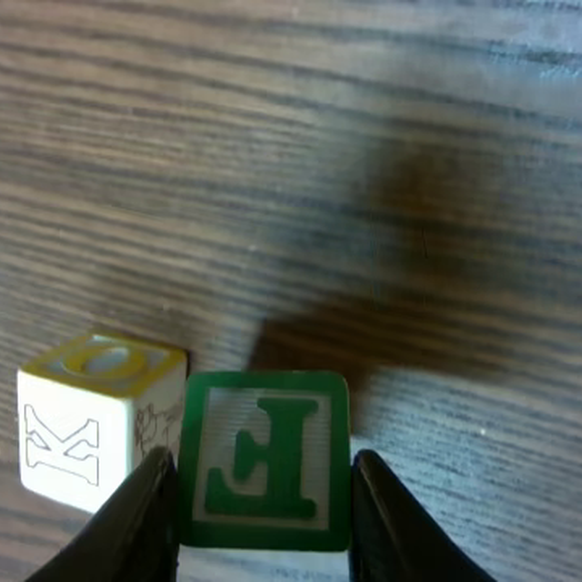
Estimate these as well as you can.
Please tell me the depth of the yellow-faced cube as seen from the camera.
11 centimeters
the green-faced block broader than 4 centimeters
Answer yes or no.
No
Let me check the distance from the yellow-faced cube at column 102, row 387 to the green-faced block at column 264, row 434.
4 centimeters
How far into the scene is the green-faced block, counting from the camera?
9 centimeters
